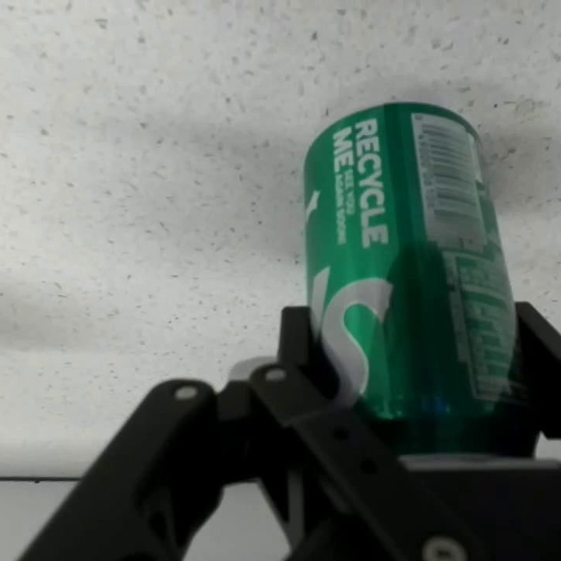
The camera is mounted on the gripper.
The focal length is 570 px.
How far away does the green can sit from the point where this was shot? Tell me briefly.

14.6 cm from the camera.

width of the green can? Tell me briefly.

Around 5.3 cm, I'd say.

